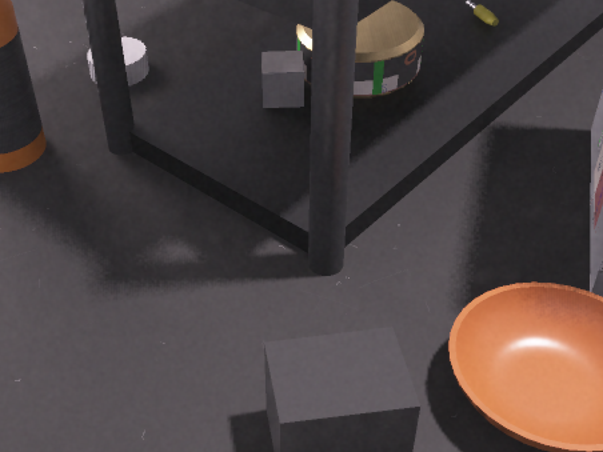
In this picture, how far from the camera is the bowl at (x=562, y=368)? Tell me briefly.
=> Maybe 16.8 inches.
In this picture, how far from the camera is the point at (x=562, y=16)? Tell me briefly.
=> Maybe 25.8 inches.
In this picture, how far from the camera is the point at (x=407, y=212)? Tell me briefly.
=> Maybe 20.3 inches.
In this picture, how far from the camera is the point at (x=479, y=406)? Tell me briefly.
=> Maybe 15.1 inches.
